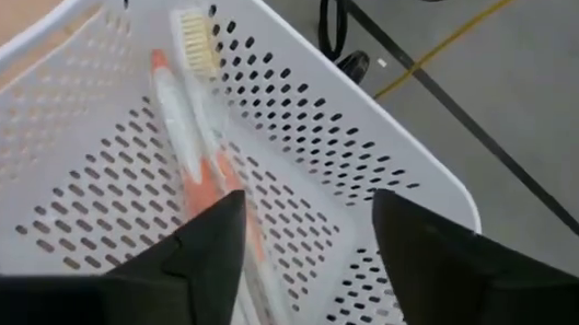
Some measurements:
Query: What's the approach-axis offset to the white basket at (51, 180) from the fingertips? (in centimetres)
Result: 5.7
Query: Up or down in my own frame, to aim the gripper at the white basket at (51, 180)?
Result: down
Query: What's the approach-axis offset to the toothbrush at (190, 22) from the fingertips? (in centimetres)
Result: 6.4
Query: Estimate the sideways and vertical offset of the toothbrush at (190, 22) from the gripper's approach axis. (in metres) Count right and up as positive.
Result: (-0.047, 0.051)
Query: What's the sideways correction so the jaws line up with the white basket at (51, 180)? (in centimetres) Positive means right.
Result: -11.8
